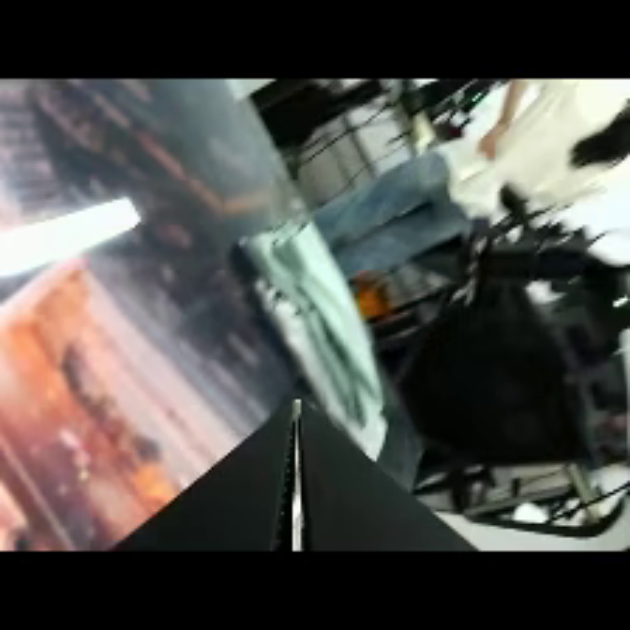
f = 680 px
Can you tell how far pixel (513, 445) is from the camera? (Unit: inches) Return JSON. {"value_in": 68.6}
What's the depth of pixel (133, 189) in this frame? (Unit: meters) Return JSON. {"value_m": 0.764}
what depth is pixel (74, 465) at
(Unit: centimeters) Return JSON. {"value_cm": 54.5}
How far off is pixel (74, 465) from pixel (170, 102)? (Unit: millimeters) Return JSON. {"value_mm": 562}
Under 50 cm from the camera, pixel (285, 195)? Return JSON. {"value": false}
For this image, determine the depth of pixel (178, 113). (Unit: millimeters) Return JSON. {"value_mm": 931}
